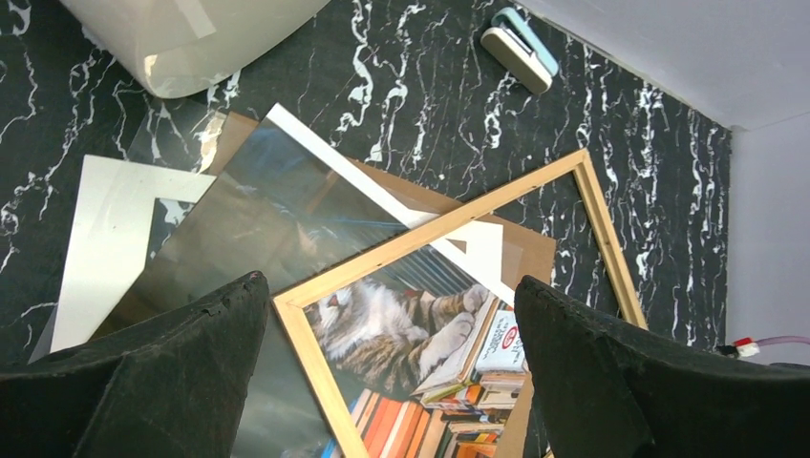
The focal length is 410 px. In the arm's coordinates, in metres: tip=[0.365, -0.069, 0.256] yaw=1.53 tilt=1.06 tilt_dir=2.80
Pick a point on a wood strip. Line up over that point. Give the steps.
Wood strip: pixel (344, 274)
Spot straight below the gripper: (267, 279)
Gap right in the picture ≈ 0.069 m
Gap up in the picture ≈ 0.005 m
Picture right, in the arm's axes = (cos(yaw), sin(yaw)) = (cos(1.53), sin(1.53)) = (0.041, 0.999)
Picture up, in the arm's axes = (-sin(yaw), cos(yaw)) = (-0.999, 0.041)
Move = gap right × picture right + gap up × picture up = 0.069 × (0.041, 0.999) + 0.005 × (-0.999, 0.041) = (-0.002, 0.069) m
New position = tip + move = (0.365, -0.069) + (-0.002, 0.069) = (0.363, 0.000) m
Distance to move = √((-0.002)² + 0.069²) = 0.069 m
Lined up already (within 0.02 m)? 0.069 ≥ 0.02, so no
